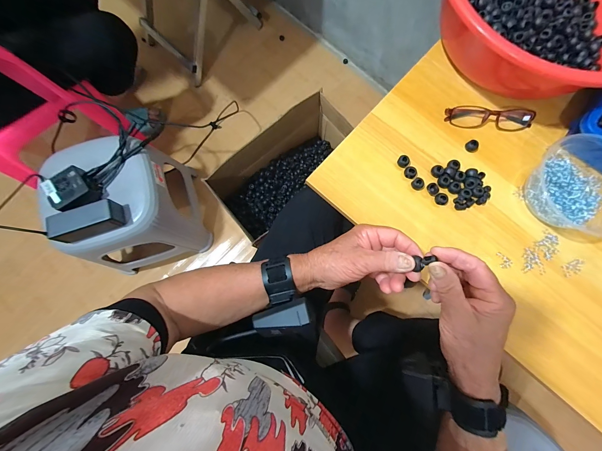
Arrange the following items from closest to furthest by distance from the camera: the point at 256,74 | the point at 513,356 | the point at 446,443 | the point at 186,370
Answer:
the point at 186,370 → the point at 446,443 → the point at 513,356 → the point at 256,74

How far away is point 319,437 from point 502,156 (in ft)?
1.512

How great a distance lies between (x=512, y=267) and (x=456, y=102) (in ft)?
0.871

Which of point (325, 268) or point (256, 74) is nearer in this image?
point (325, 268)

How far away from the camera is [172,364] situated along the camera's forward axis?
0.245m

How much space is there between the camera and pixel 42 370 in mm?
177

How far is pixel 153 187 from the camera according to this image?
2.057 ft

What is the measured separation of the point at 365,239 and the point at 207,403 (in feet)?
0.722

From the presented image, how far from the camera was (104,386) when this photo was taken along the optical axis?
0.184 metres

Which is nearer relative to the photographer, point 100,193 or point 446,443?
point 446,443

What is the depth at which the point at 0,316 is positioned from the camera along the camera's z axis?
0.882 meters

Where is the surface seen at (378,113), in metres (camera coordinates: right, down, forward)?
(0.123, -0.178, 0.429)

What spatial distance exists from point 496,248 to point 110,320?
0.483m

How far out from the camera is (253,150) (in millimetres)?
663

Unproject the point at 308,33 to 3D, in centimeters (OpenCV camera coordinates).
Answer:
(3.1, -74.3, 104.2)

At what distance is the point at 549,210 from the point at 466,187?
0.372ft

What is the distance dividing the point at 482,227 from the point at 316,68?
85.6 cm

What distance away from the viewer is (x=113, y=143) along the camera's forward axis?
0.591 meters

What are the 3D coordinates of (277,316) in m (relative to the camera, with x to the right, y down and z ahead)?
(-0.026, 0.104, 0.307)

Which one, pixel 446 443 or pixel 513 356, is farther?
pixel 513 356

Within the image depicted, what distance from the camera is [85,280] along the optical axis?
91.5cm

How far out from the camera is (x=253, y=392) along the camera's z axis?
0.263 meters

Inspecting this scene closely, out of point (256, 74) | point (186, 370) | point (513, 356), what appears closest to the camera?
point (186, 370)
